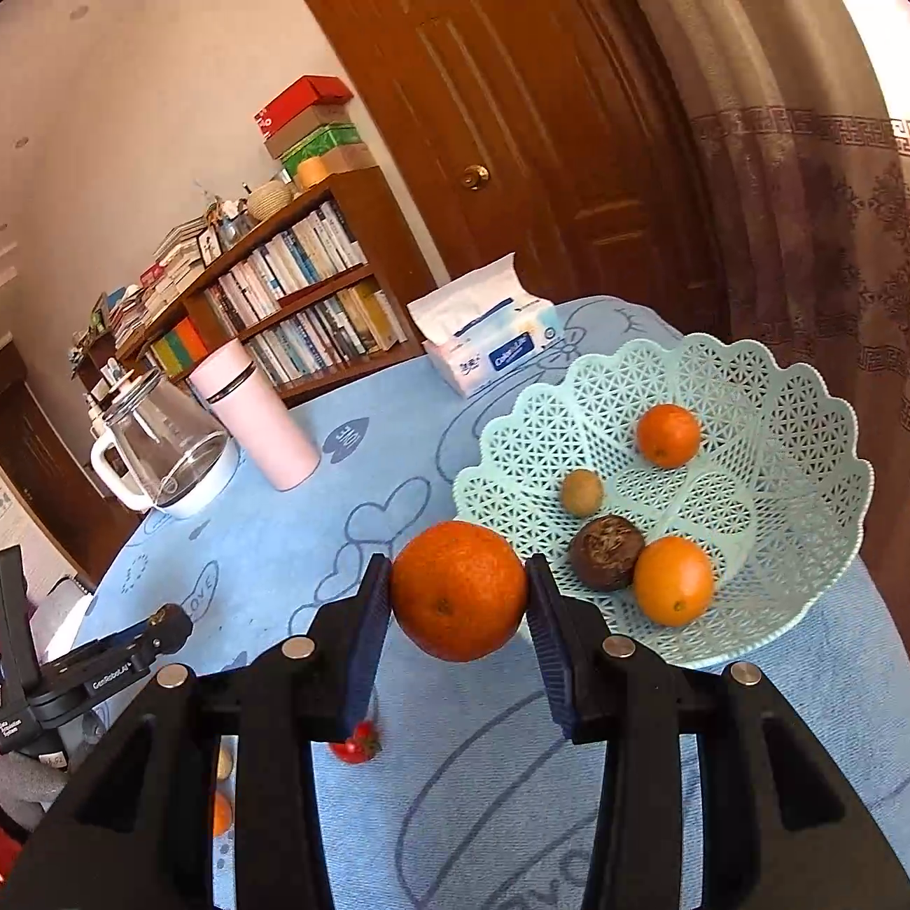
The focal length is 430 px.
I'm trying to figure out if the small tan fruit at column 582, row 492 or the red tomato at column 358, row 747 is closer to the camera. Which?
red tomato

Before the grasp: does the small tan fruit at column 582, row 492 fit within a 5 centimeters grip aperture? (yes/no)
Yes.

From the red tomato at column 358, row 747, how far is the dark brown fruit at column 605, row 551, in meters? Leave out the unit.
0.155

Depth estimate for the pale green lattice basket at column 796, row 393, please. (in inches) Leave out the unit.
7.2

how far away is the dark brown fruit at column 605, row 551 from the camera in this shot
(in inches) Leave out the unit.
7.8

